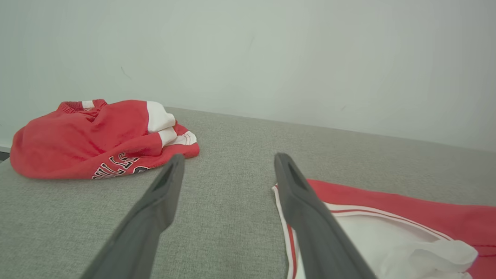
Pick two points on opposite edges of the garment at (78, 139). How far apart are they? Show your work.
Physical size ≈ 23.7 cm
Edges: (13, 139), (196, 139)
Apparent size = 196 − 13 = 183 px
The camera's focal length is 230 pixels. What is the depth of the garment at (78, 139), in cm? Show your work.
Depth = focal length × physical size / apparent size = 230 × 23.7 / 183 = 29.8 cm
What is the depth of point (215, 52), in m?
0.541
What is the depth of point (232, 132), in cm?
37.2
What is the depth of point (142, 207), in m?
0.077
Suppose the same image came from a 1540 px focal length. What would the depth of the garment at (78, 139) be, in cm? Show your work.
Depth = focal length × physical size / apparent size = 1540 × 23.7 / 183 = 199.4 cm
